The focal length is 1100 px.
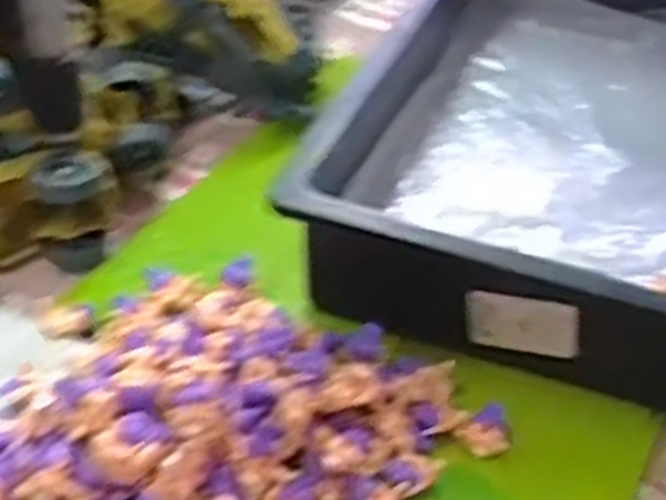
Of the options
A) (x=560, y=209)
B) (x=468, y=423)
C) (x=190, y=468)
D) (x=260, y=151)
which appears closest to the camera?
(x=190, y=468)

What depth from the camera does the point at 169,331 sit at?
622 mm

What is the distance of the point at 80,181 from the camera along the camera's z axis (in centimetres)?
68.0

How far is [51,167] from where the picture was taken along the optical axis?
2.206ft

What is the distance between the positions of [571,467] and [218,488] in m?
0.191

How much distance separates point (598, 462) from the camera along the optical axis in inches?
23.11

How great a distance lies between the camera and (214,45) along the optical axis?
31.01 inches

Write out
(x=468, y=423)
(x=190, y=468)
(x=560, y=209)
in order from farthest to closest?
(x=560, y=209)
(x=468, y=423)
(x=190, y=468)

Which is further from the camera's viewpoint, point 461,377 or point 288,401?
point 461,377

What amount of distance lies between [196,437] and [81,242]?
0.219m

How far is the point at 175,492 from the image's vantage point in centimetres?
51.9

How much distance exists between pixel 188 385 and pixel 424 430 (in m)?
0.130

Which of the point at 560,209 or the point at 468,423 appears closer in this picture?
the point at 468,423

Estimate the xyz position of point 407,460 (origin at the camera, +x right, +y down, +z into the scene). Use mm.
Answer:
(39, 108, 565)

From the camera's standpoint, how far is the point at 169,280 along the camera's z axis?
66.6 centimetres

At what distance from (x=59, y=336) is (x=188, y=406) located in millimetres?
130

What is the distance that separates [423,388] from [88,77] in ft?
0.979

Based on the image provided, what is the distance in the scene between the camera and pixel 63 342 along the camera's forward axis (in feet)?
2.067

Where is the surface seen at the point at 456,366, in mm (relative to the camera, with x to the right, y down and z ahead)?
(71, 67, 624)

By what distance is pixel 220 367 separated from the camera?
58.6 cm

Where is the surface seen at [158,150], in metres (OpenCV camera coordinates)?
(-0.111, -0.064, 0.724)

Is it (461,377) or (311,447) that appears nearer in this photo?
(311,447)

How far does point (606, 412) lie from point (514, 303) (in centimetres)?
8.0
